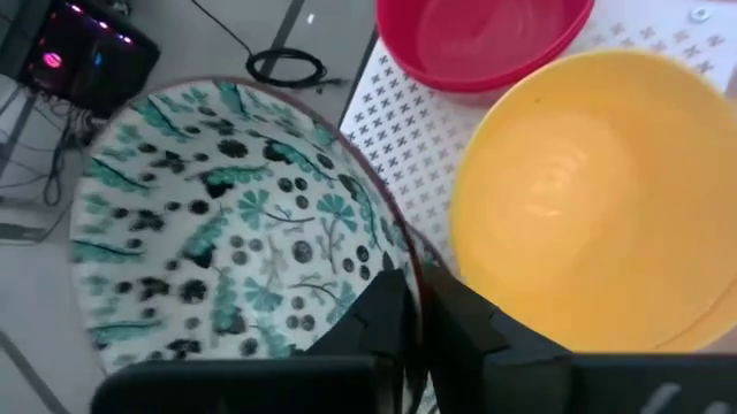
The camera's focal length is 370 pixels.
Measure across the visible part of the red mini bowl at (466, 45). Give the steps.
Real size ≈ 9.9 cm
Edge pixels: (389, 51), (562, 51)
Size in pixels = 562 - 389 = 173 px
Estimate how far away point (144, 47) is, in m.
1.881
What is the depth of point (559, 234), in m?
0.213
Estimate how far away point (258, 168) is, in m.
0.157
